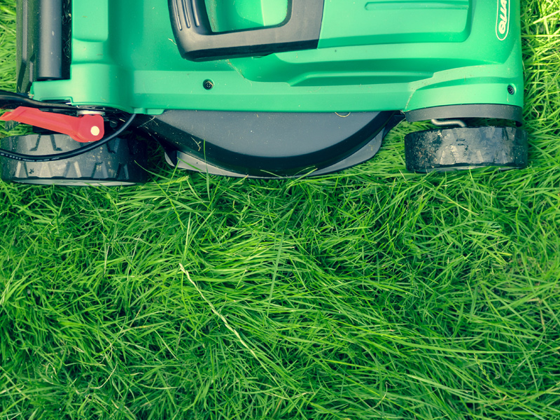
To fit around the black rubber wheel @ [75, 168], the fingers should spread 5.1 cm.
The object referred to as the red lever @ [60, 123] is roughly 10.7 cm long.
In the comparison of the dark plastic trim @ [267, 141] and the black rubber wheel @ [75, 168], the larger is the dark plastic trim.
